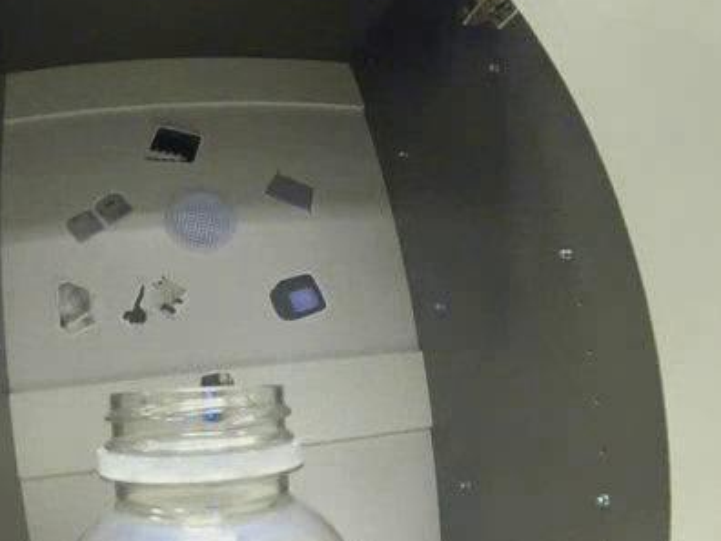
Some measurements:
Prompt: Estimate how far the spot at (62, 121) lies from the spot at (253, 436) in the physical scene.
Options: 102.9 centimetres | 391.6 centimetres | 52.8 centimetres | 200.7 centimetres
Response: 52.8 centimetres

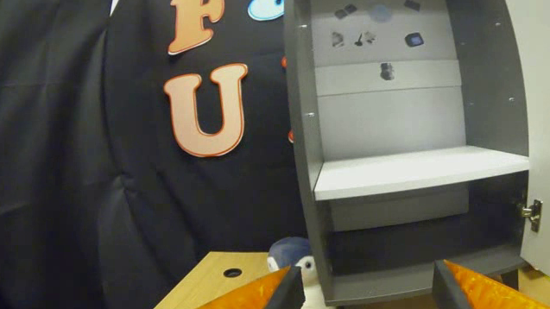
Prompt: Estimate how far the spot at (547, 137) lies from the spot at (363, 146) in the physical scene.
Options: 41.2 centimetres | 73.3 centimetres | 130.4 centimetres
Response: 41.2 centimetres

